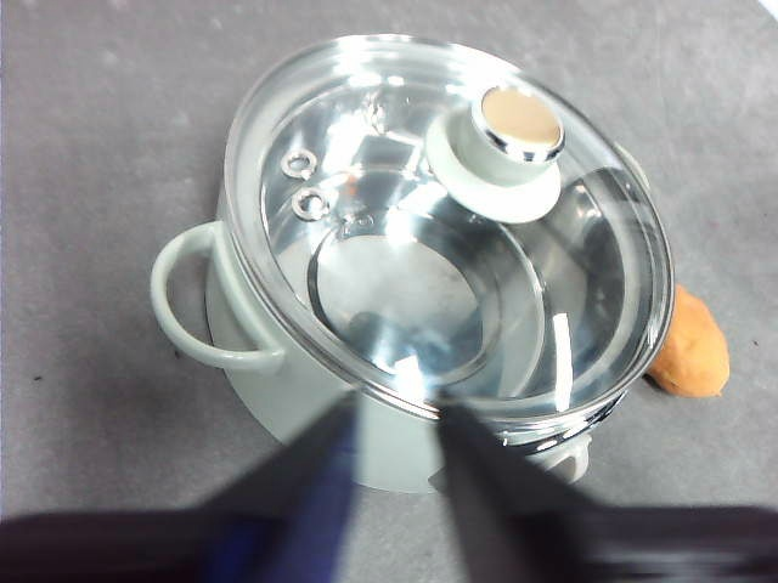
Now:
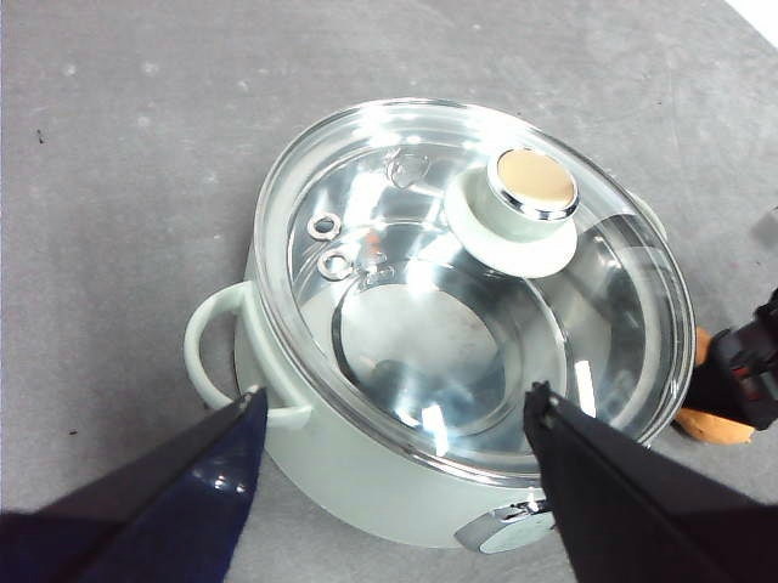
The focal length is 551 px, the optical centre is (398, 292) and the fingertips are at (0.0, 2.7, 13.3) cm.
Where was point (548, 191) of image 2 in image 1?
[534, 132]
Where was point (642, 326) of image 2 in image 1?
[621, 277]
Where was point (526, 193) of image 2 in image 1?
[511, 133]
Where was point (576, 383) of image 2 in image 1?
[554, 334]
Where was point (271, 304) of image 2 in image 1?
[243, 244]
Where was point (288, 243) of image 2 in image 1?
[262, 183]
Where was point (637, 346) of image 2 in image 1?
[614, 298]
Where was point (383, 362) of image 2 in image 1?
[361, 314]
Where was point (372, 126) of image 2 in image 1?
[351, 64]
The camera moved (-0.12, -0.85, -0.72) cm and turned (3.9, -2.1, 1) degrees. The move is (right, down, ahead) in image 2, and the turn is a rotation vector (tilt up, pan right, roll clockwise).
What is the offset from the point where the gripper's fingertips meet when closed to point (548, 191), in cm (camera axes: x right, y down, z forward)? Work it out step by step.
In image 1: (534, 132)
Lens distortion: small
Corrected for the turn = (534, 132) rotated by (-3.9, 2.1, -1) degrees = (551, 168)
Shift in y = 168 - 191 = -23 px
Pixels from centre = 168 - 292 = -124 px
Depth = (focal length × move down - pixels from centre × move ahead) / shift = (551 × (-0.85) - (-124) × (-0.72)) / (-23) = (-468.35 - 89.28) / (-23) = -557.63 / (-23) = 24.2 cm
Right of the camera = (x - centre x) × depth / focal length = (548 - 398) × 24.2 / 551 = 6.6 cm
Down from the camera = (y - centre y) × depth / focal length = (191 - 292) × 24.2 / 551 = -4.4 cm
Offset = (right, down, depth) - fingertips = (6.6, -4.4, 24.2) - (0.0, 2.7, 13.3) = (6.6, -7.1, 10.9) cm
Between the fingers? no
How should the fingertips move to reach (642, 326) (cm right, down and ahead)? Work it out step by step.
In image 1: (621, 277)
Lens distortion: small, but the parallax is too slight for a reliable depth
Depth by eye ≈ 31.8 cm
Right of the camera = (x - centre x) × depth / focal length = (642 - 398) × 31.8 / 551 = 14.1 cm
Down from the camera = (y - centre y) × depth / focal length = (326 - 292) × 31.8 / 551 = 2.0 cm
Offset = (right, down, depth) - fingertips = (14.1, 2.0, 31.8) - (0.0, 2.7, 13.3) = (14.1, -0.7, 18.5) cm
Between the fingers? no
